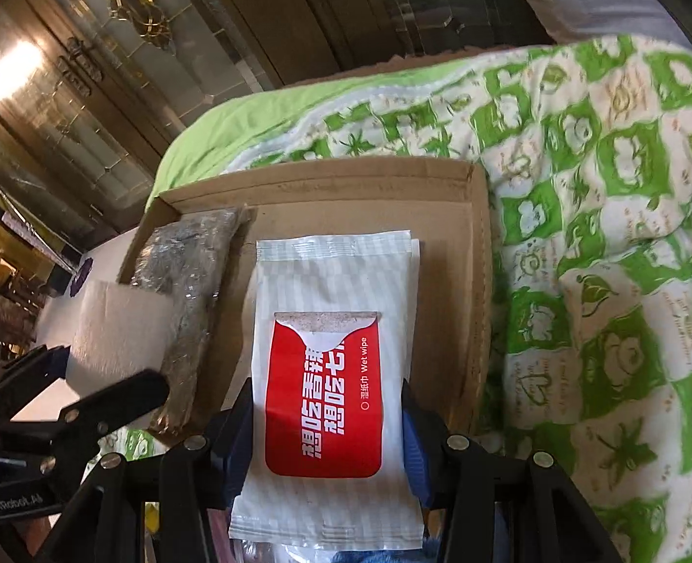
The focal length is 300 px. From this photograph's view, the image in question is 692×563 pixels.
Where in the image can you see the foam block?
[120,328]

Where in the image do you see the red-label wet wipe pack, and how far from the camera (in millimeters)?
(330,382), 96 millimeters

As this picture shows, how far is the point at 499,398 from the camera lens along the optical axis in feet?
0.45

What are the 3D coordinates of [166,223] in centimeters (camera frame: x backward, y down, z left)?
(-26.9, -6.4, 18.6)

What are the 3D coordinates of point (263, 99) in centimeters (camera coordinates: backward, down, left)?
(-27.3, -19.9, 8.4)

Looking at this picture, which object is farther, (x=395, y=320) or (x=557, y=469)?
(x=395, y=320)

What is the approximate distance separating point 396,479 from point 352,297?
67mm

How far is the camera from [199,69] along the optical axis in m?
0.73

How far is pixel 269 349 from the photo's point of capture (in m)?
0.10

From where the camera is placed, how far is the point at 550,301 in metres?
0.14

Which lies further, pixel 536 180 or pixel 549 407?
pixel 536 180

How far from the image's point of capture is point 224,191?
242 mm

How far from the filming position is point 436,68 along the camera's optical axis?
0.21 m

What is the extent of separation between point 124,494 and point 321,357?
76mm

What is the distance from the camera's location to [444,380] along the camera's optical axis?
15.1 cm

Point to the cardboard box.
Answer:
(471, 279)

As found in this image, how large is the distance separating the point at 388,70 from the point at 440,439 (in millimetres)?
498

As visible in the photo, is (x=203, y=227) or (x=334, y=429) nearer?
(x=334, y=429)

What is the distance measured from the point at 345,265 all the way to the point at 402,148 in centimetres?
13.1

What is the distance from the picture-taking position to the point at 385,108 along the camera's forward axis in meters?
0.21
